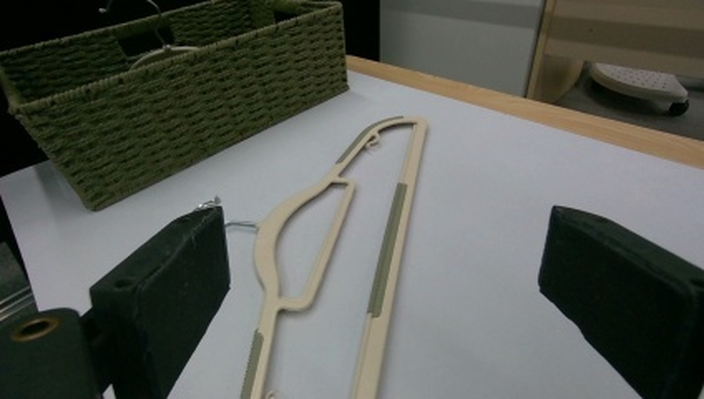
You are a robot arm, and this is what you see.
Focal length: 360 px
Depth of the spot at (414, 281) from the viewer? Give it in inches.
~10.6 inches

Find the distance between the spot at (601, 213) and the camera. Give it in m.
~0.301 metres

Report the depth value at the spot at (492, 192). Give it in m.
~0.337 metres

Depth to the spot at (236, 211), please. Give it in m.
~0.355 metres

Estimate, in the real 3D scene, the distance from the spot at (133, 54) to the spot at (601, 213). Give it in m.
~0.656 metres

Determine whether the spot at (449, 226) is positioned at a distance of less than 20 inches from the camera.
Yes

